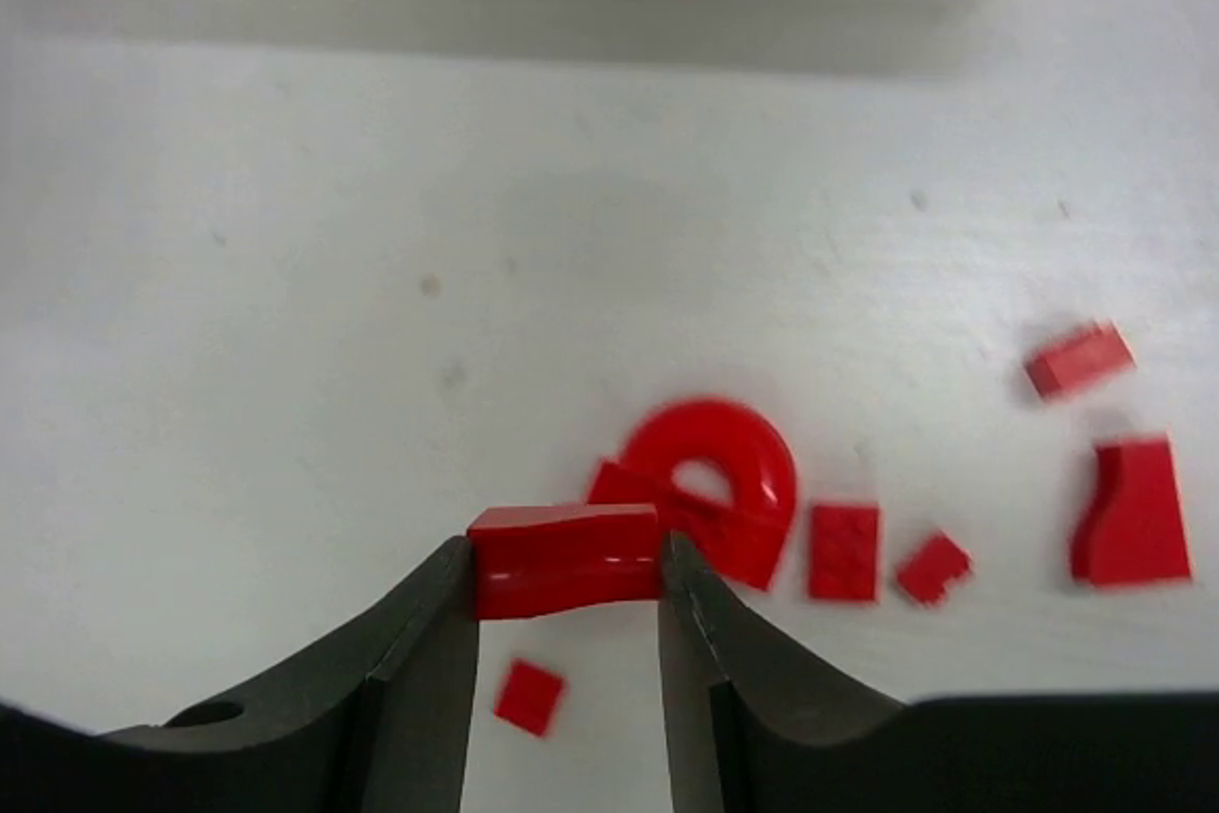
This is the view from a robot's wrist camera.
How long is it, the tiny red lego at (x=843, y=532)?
0.9 inches
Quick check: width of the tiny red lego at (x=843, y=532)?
0.6 inches
